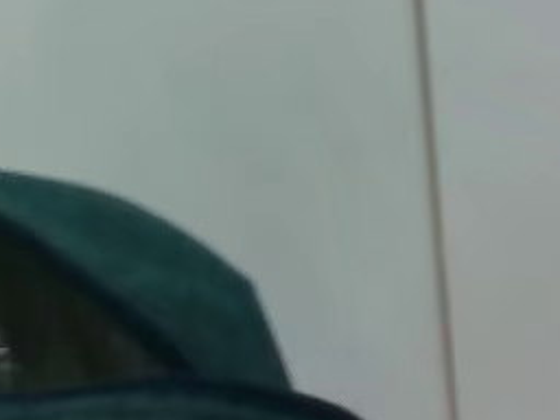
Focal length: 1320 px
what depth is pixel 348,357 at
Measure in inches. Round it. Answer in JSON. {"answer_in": 20}
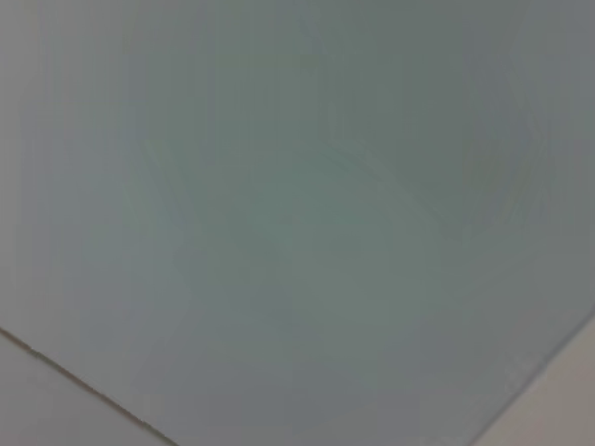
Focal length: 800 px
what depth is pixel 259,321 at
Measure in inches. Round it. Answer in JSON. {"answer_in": 19}
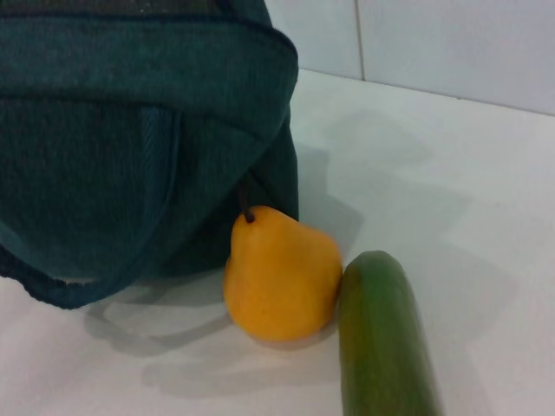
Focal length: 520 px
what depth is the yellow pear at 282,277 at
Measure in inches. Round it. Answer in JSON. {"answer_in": 11}
